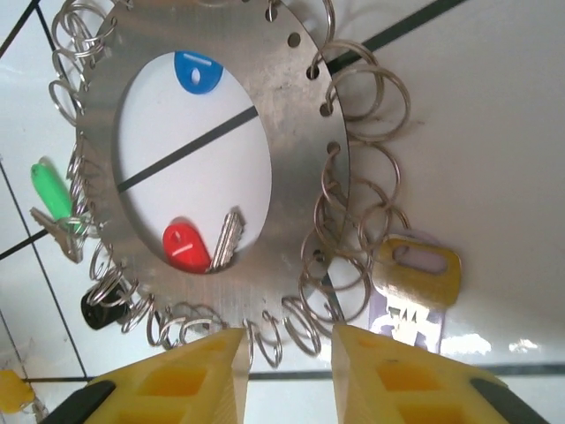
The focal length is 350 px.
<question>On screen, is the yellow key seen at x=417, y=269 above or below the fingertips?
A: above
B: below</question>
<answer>A</answer>
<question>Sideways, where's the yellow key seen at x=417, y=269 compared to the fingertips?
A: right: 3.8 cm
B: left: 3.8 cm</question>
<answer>A</answer>
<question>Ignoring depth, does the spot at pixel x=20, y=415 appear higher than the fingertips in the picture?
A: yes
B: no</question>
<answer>B</answer>
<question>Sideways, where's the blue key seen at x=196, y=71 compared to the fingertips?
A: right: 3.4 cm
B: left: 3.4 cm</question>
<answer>B</answer>
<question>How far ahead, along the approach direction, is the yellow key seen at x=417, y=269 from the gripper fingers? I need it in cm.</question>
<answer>1.8 cm</answer>
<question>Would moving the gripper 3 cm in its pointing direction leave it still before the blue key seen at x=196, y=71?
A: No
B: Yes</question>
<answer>B</answer>
